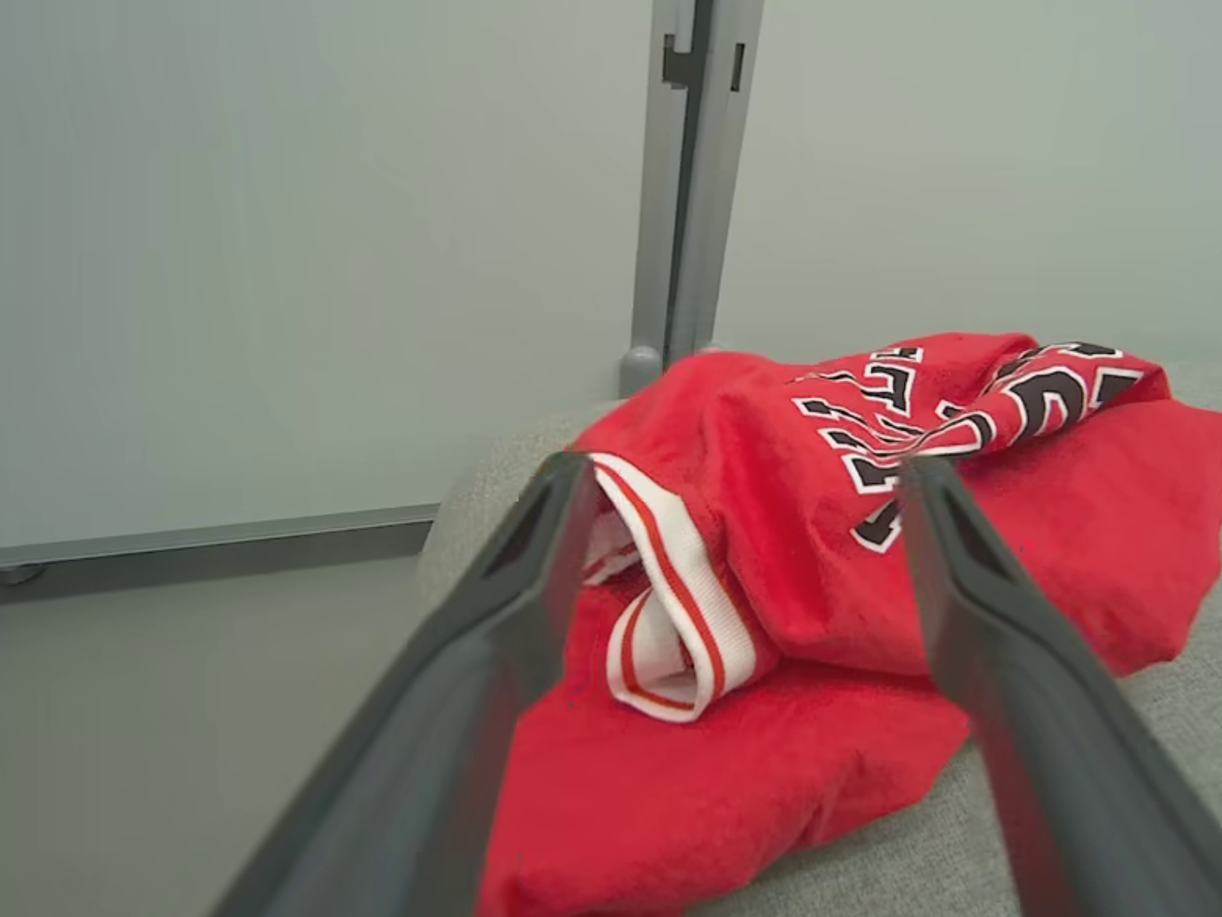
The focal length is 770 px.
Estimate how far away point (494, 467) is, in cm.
38.8
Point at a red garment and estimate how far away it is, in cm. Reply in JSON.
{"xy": [743, 619], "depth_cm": 19.6}
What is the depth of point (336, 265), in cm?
57.5
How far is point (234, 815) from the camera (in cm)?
52.9
